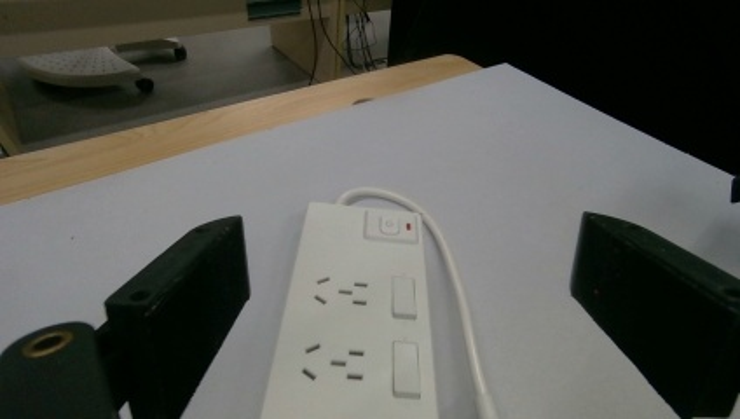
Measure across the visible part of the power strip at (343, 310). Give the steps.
True span ≈ 8.3 cm
Edges: (285, 310), (428, 310)
Span in the image = 428 - 285 = 143 px
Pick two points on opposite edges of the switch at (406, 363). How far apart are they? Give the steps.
True span ≈ 2.8 cm
Edges: (406, 343), (406, 397)
Span in the image = 397 - 343 = 54 px
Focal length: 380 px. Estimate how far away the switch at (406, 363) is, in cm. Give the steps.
Depth = focal length · true span / span in the image = 380 · 2.8 / 54 = 19.7 cm
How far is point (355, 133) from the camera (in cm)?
39.7
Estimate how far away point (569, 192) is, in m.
0.364
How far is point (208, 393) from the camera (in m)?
0.202
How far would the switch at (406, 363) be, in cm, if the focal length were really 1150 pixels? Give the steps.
Depth = focal length · true span / span in the image = 1150 · 2.8 / 54 = 59.6 cm
